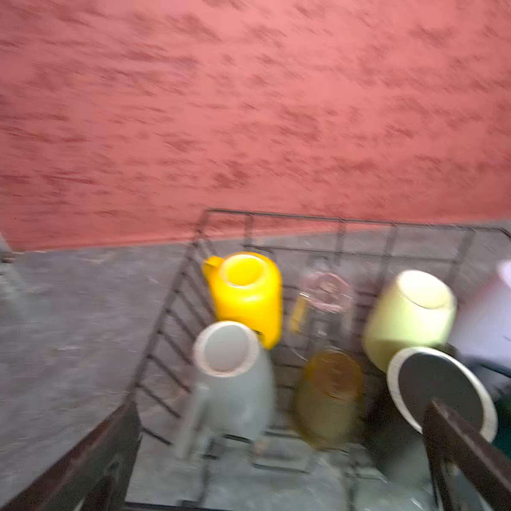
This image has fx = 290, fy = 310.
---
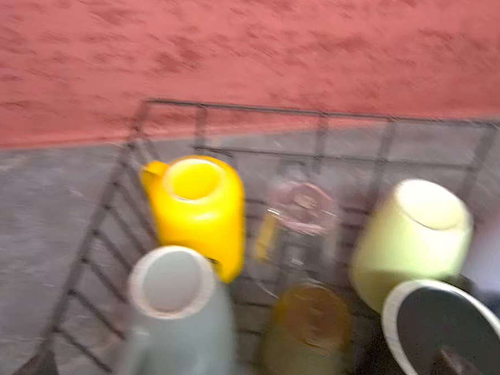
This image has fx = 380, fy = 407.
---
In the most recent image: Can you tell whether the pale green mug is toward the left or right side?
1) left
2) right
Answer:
2
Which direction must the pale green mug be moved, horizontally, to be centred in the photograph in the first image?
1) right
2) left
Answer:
2
